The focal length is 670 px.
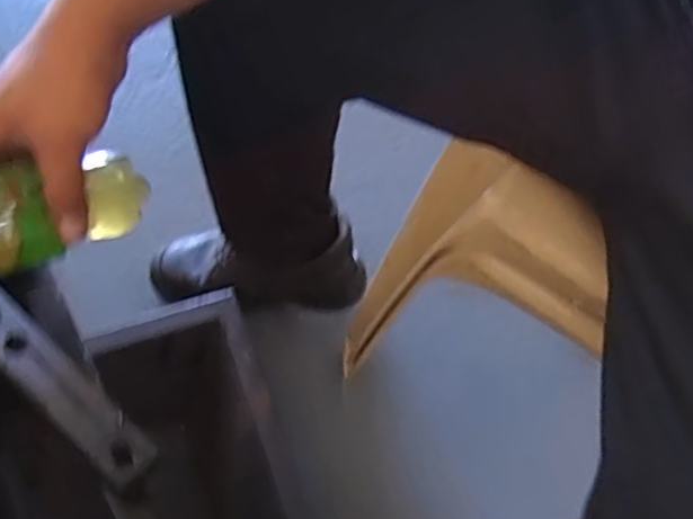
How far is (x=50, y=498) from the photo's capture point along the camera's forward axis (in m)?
0.69

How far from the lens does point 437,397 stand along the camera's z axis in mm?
910

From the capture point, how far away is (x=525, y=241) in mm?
499

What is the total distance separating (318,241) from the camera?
2.645 feet

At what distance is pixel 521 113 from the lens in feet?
1.88

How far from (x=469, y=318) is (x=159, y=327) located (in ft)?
1.36

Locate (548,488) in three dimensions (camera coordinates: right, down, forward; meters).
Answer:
(0.248, 0.288, 0.855)

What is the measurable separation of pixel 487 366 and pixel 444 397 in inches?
2.78

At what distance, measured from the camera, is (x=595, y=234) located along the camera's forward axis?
49.9 centimetres

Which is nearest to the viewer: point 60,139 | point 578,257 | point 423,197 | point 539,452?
point 60,139

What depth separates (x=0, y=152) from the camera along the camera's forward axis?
0.38 meters

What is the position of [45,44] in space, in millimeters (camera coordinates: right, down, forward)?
(-162, -115, 352)

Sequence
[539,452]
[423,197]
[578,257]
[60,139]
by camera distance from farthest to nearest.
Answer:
[539,452]
[423,197]
[578,257]
[60,139]

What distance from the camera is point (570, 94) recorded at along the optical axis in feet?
1.84

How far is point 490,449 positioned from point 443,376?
0.362 ft

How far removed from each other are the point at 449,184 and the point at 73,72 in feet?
1.06

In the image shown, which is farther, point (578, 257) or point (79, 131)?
point (578, 257)

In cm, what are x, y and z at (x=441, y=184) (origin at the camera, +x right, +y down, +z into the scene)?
(7.7, -6.2, 58.7)

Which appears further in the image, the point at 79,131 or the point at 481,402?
the point at 481,402

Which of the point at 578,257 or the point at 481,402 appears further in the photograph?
the point at 481,402

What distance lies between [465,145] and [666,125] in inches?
6.77

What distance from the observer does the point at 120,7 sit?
0.37 metres

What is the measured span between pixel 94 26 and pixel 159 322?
45.9 cm
